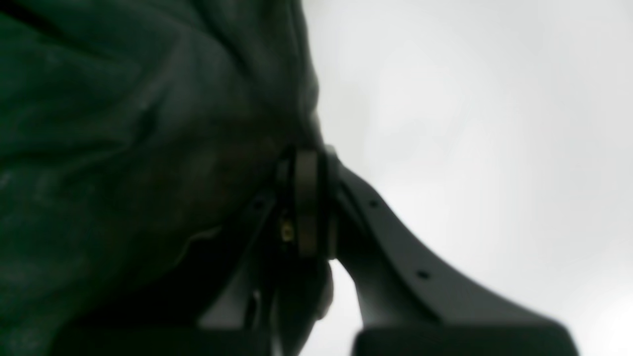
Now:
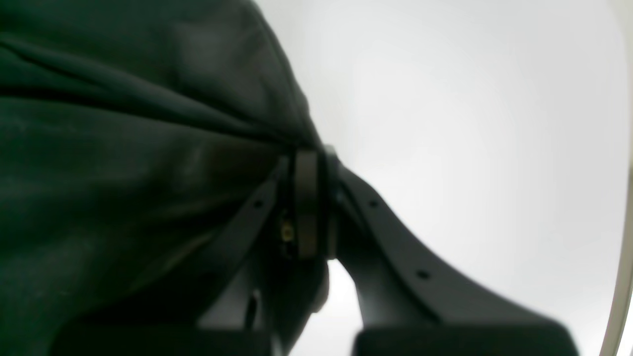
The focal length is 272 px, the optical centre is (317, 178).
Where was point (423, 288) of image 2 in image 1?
on the gripper
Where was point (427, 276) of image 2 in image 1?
on the gripper
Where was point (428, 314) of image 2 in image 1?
on the gripper
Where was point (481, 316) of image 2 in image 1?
on the gripper
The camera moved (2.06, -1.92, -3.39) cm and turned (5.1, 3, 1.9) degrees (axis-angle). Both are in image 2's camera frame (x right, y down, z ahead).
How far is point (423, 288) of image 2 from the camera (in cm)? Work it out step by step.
In image 1: it moves with the camera, so can't triangulate
Estimated depth ≈ 5.4 cm
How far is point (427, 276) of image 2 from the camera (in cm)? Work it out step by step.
In image 1: it moves with the camera, so can't triangulate
Estimated depth ≈ 5.8 cm
